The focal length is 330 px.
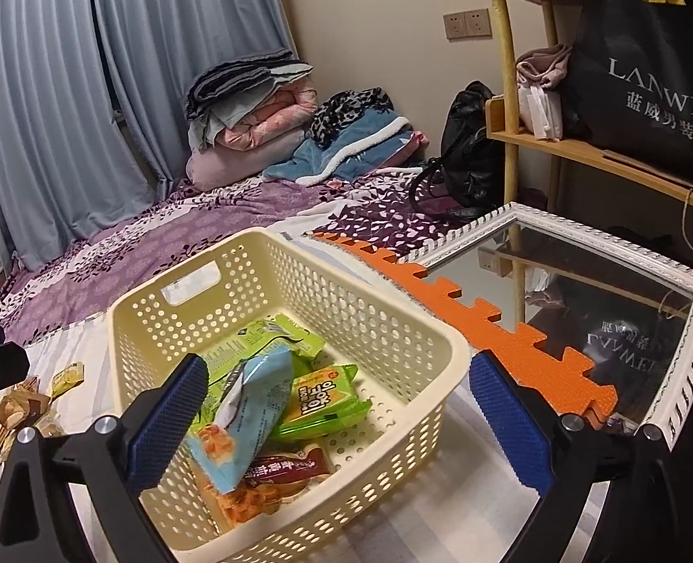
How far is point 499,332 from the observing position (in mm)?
296

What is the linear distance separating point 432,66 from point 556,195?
0.583 m

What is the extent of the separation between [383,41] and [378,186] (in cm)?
61.9

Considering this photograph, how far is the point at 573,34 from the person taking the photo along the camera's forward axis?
1.404 feet

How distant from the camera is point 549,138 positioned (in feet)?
1.480

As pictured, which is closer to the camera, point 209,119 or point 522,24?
point 522,24

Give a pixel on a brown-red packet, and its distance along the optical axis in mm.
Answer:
[285, 470], 187 mm

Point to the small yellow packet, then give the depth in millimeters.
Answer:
[67,375], 339 millimeters

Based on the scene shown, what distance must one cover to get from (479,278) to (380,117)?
0.963 m

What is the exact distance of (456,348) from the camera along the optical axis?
0.528 ft

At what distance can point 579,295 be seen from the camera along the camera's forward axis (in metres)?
0.318

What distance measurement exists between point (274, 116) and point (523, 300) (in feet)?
4.066

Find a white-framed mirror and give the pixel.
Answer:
(692,352)

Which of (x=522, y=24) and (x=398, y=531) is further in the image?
(x=522, y=24)

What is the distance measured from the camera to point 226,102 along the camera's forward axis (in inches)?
43.68

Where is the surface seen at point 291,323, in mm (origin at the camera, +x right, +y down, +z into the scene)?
(-57, 44, 338)

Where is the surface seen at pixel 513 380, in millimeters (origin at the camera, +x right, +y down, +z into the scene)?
(51, 31, 88)

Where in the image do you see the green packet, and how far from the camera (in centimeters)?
(280,335), 30.0 centimeters

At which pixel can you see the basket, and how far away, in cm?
(393,315), 20.6 cm

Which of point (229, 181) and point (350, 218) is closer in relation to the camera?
point (350, 218)

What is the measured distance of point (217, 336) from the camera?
1.190ft

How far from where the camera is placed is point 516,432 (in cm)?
7.5

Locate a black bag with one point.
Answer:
[659,86]
